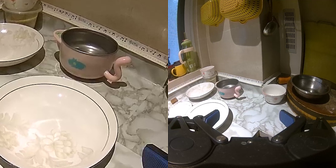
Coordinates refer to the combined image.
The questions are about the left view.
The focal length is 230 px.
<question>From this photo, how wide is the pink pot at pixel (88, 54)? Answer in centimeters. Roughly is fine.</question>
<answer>The real width of the pink pot at pixel (88, 54) is roughly 14 centimeters.</answer>
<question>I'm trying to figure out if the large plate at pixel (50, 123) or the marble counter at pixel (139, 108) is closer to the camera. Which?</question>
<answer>The nearer to the camera, of the large plate at pixel (50, 123) and the marble counter at pixel (139, 108), is the large plate.</answer>
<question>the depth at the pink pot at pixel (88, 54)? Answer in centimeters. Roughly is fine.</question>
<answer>Along the camera's viewing axis, the pink pot at pixel (88, 54) is 43 centimeters out.</answer>
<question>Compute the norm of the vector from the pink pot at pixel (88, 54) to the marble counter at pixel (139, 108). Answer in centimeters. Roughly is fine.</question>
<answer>The estimated distance from the marble counter at pixel (139, 108) to the pink pot at pixel (88, 54) is 14 centimeters.</answer>
